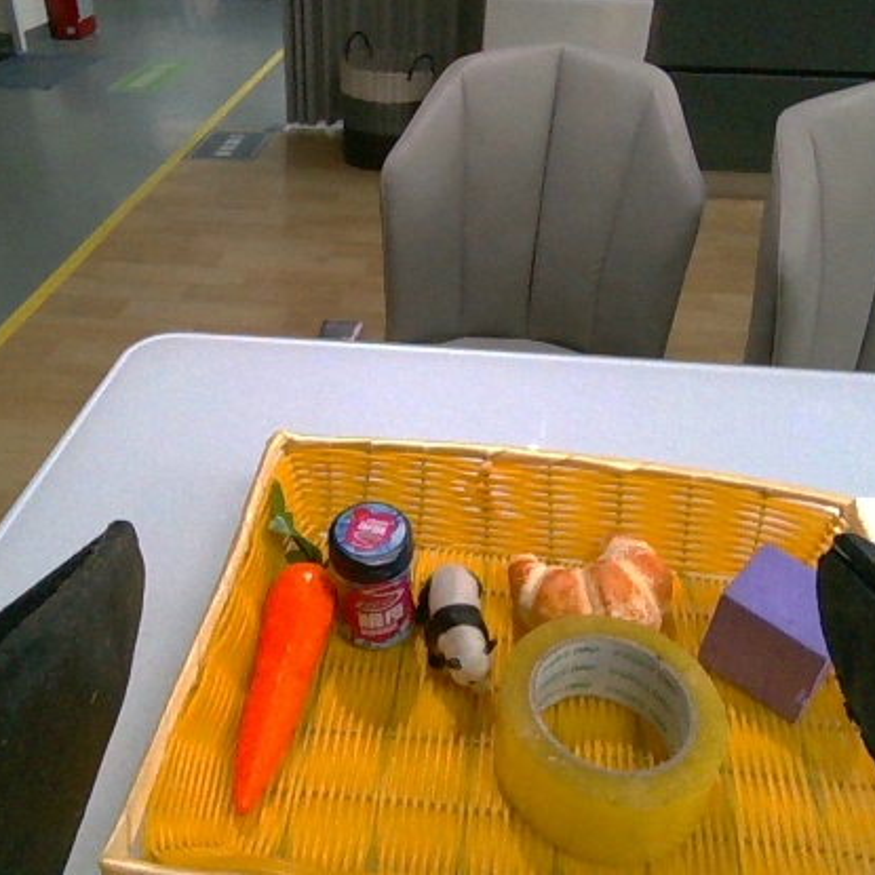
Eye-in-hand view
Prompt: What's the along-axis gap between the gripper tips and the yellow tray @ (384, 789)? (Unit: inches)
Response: 7.2 in.

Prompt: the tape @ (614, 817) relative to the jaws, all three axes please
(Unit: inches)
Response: 3.5 in to the right; 11.1 in down; 5.7 in forward.

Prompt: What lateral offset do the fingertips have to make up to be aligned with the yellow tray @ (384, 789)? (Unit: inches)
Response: 0.5 in to the left.

